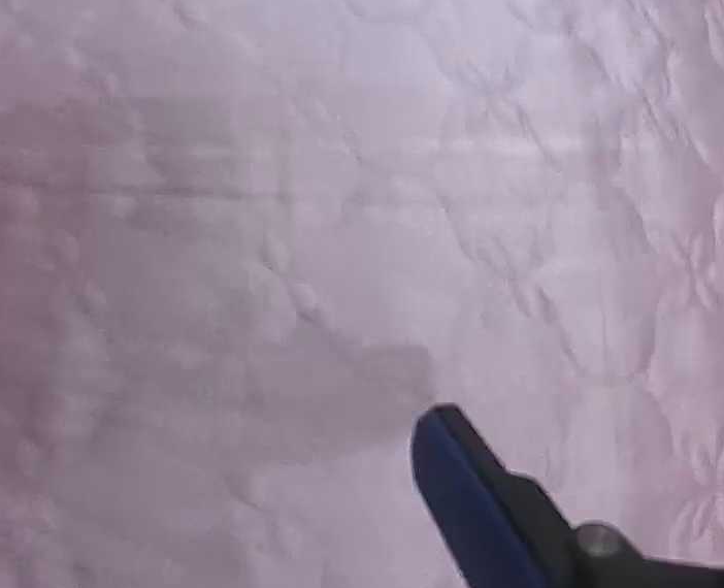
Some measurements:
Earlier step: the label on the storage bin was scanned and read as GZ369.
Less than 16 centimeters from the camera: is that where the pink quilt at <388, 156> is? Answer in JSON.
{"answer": false}
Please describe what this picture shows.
The picture shows a pale pink quilted fabric with stitched patterns, with part of a dark gripper extending over it.
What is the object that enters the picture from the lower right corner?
A blue and black gripper finger
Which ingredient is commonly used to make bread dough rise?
Yeast
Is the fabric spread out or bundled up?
The fabric is spread out.
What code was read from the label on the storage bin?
The code read from the label was GZ369.
